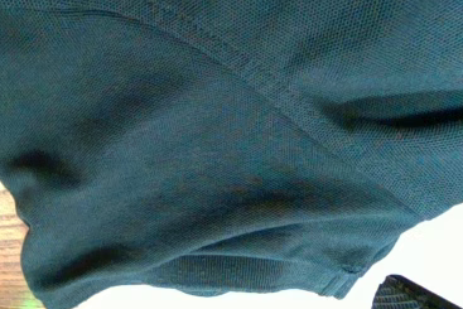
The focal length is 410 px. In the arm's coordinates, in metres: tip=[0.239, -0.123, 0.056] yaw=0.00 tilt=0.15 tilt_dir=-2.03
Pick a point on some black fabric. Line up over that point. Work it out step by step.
Black fabric: at (239, 87)
Going straight down, the gripper lands at: (194, 136)
Error right in the picture: about 0.015 m
Error up in the picture: about 0.021 m
Picture right, in the arm's axes = (cos(yaw), sin(yaw)) = (cos(0.00), sin(0.00)) = (1.000, 0.000)
Picture up, in the arm's axes = (-sin(yaw), cos(yaw)) = (0.000, 1.000)
Move = error right * picture right + error up * picture up = 0.015 * (1.000, 0.000) + 0.021 * (0.000, 1.000) = (0.015, 0.021) m
New position = tip + move = (0.239, -0.123) + (0.015, 0.021) = (0.254, -0.102) m
Length of the move = sqrt(0.015^2 + 0.021^2) = 0.026 m
Lined up before the move (within 0.02 m)? 0.026 >= 0.02, so no
